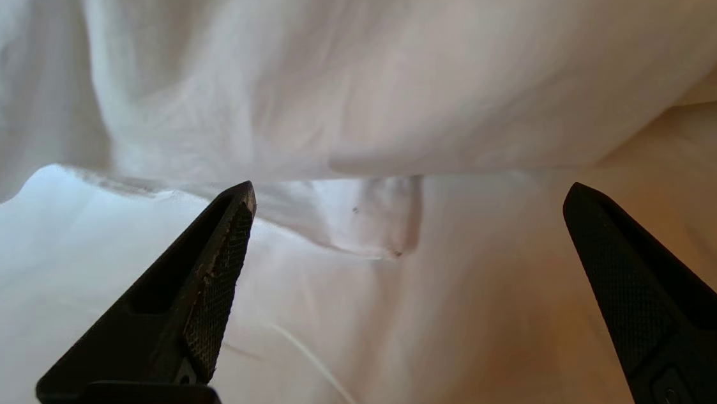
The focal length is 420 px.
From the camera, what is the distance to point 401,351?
0.143 metres

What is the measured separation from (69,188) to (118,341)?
9.52 inches

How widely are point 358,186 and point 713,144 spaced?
0.142 metres

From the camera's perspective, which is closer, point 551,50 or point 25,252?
point 551,50

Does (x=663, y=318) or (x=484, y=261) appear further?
(x=484, y=261)

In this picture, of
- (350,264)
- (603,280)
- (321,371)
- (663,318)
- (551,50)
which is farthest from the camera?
(350,264)

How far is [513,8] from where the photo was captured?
0.123 m

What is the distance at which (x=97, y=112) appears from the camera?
0.541 ft

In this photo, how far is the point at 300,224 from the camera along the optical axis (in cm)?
18.2

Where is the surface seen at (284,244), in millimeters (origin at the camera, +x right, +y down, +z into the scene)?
(-32, 19, 182)

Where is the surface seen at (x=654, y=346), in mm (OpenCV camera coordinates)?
(56, 27, 75)

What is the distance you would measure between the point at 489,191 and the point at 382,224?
47 mm

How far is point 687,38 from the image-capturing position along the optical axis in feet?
0.376

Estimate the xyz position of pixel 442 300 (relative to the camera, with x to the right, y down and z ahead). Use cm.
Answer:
(3.1, 3.6, 15.1)

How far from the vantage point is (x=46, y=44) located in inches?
5.44

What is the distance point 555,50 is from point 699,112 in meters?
0.091

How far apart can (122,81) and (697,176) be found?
0.696 ft

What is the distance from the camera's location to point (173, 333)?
72 mm

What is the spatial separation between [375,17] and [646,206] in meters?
0.121

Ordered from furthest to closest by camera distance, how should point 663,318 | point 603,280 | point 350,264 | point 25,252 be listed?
point 25,252 → point 350,264 → point 603,280 → point 663,318

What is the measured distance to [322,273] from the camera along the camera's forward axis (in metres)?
0.170

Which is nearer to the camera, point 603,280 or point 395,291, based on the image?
point 603,280

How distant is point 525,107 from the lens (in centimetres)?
13.4
